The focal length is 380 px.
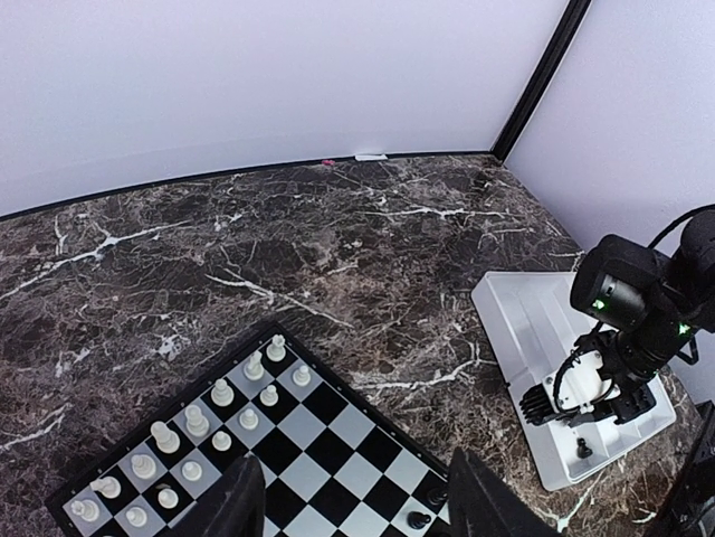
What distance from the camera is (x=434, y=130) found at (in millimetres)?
704

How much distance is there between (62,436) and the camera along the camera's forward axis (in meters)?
0.251

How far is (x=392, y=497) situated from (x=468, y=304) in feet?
0.871

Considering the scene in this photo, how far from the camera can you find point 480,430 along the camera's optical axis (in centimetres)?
36.4

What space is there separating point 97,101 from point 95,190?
0.137 meters

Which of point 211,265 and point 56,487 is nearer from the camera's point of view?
point 56,487

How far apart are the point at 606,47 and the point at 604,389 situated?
66.5 centimetres

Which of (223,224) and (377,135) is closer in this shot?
(223,224)

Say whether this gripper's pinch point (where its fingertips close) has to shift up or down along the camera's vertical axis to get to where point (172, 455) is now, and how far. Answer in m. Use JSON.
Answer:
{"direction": "down", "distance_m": 0.095}

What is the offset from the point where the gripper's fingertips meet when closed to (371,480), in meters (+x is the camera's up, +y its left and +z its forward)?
(-0.124, -0.018, 0.200)

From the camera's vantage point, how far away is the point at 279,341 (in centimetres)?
32.9

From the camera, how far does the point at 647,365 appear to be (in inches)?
10.36

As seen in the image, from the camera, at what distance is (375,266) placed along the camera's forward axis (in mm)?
475

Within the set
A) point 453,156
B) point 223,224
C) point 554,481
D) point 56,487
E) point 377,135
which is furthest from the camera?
point 453,156

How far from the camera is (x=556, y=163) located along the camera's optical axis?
73.3 centimetres

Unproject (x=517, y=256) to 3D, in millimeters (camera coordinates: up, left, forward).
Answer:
(21, -269, 568)

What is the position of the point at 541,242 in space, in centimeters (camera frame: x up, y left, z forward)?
(4.9, -33.9, 61.5)

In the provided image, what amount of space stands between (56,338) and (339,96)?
499 millimetres

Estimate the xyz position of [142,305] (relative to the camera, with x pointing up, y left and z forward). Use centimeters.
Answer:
(-3.7, 21.3, 35.8)

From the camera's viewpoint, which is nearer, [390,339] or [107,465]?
[107,465]

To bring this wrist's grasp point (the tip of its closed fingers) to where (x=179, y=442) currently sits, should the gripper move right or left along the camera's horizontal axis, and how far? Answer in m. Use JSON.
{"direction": "left", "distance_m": 0.139}

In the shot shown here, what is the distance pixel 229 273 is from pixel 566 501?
45.9 cm

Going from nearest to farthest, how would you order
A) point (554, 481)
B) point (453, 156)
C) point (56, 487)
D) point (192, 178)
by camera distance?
point (56, 487)
point (554, 481)
point (192, 178)
point (453, 156)

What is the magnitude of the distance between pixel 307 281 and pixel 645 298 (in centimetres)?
34.3

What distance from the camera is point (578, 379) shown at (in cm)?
30.5

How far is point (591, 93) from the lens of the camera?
61.3 centimetres

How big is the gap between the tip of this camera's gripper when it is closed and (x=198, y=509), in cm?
4.4
